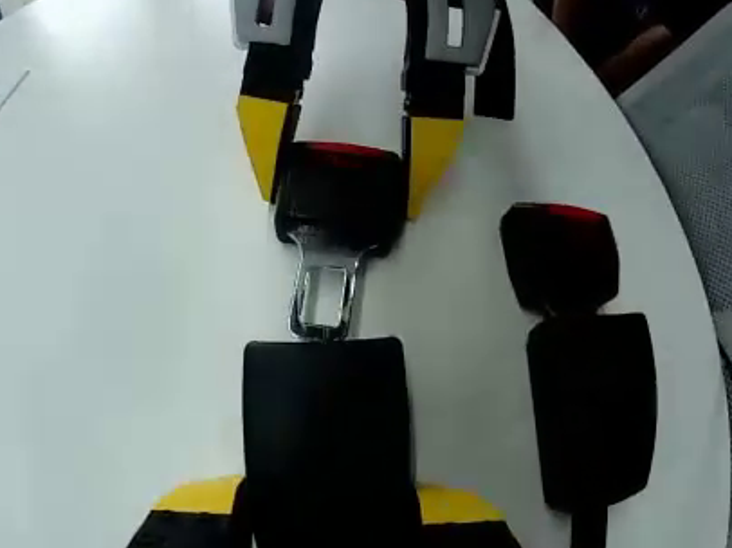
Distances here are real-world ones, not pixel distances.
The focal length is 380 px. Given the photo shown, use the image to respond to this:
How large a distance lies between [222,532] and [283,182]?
132mm

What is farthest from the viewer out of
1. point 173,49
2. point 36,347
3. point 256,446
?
point 173,49

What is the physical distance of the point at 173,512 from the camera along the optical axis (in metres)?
0.072

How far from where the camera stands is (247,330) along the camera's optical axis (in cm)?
14.8

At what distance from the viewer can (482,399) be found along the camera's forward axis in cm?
14.5

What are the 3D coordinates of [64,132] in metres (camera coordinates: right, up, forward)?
(-0.205, 0.105, 0.192)

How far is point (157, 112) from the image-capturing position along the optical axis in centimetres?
20.1

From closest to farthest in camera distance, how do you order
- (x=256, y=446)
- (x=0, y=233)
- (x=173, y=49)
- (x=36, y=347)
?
(x=256, y=446) < (x=36, y=347) < (x=0, y=233) < (x=173, y=49)

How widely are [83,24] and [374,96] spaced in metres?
0.366

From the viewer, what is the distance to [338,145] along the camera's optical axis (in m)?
0.162

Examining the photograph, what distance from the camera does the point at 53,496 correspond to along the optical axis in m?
0.102

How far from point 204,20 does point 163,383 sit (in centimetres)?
30.3

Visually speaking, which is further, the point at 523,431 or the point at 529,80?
the point at 529,80

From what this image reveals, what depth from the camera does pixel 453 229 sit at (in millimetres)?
180

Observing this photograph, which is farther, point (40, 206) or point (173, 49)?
point (173, 49)

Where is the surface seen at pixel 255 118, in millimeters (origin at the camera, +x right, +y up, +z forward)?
(-44, 65, 143)

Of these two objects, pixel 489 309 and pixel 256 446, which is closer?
pixel 256 446

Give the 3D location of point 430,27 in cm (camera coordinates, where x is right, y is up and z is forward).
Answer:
(2.7, 9.4, 12.4)

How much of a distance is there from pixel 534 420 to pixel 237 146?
198 mm

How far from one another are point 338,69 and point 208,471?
0.794ft

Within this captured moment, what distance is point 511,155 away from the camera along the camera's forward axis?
210 millimetres

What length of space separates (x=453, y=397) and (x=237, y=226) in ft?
0.396

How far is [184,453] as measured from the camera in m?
0.123
